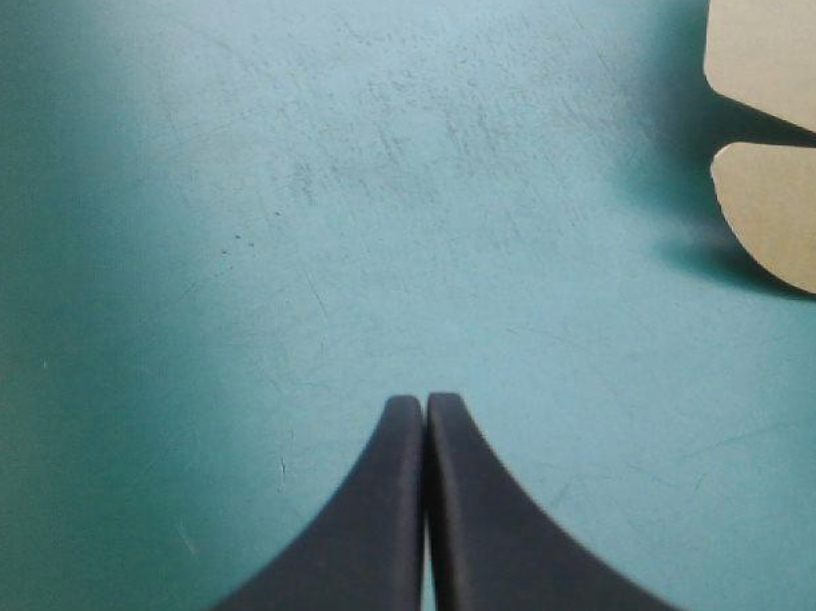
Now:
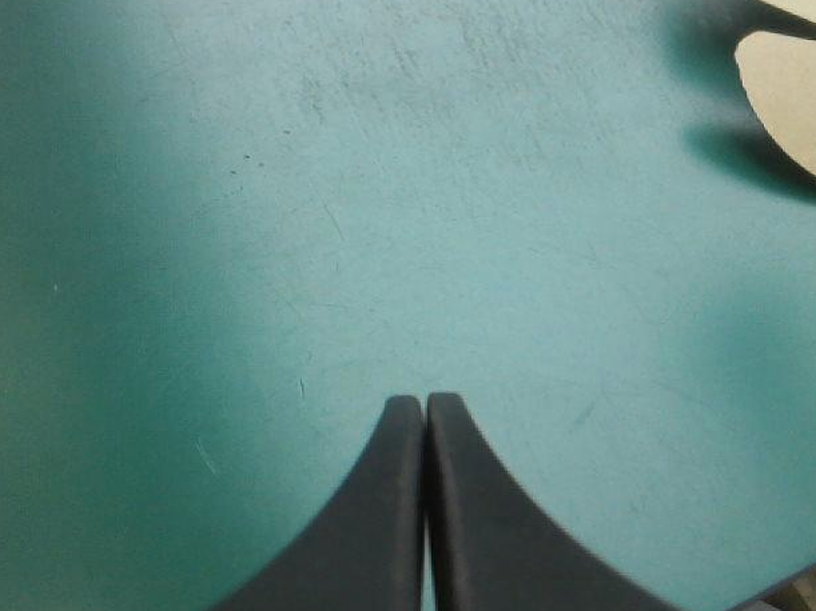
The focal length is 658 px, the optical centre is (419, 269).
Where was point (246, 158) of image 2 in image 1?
[237, 238]
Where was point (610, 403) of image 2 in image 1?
[585, 485]
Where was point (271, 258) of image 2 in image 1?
[257, 336]
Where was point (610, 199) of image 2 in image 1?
[584, 283]
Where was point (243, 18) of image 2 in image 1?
[239, 104]
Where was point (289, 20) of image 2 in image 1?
[282, 108]
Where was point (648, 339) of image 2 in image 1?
[620, 421]
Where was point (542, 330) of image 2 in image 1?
[519, 411]
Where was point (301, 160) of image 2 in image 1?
[289, 241]
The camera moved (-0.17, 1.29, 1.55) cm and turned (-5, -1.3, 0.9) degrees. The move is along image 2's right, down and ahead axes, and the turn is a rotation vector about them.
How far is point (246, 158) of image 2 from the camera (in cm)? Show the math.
Same point in image 1: (237, 238)
Lens distortion: small
With the camera's turn undone = (237, 238) rotated by (5, 1.3, -0.9) degrees = (251, 183)
Disparity in y = 183 - 158 = 25 px
Pixels from centre = 183 - 269 = -86 px
Depth = (focal length * move down - pixels from centre * move ahead) / disparity = (658 * 1.29 - (-86) * 1.55) / 25 = (848.82 - (-133.3)) / 25 = 982.12 / 25 = 39.3 cm
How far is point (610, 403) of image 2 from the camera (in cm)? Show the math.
Same point in image 1: (585, 485)
Lens distortion: small
With the camera's turn undone = (585, 485) rotated by (5, 1.3, -0.9) degrees = (600, 421)
Disparity in y = 421 - 403 = 18 px
Pixels from centre = 421 - 269 = 152 px
Depth = (focal length * move down - pixels from centre * move ahead) / disparity = (658 * 1.29 - 152 * 1.55) / 18 = (848.82 - 235.6) / 18 = 613.22 / 18 = 34.1 cm
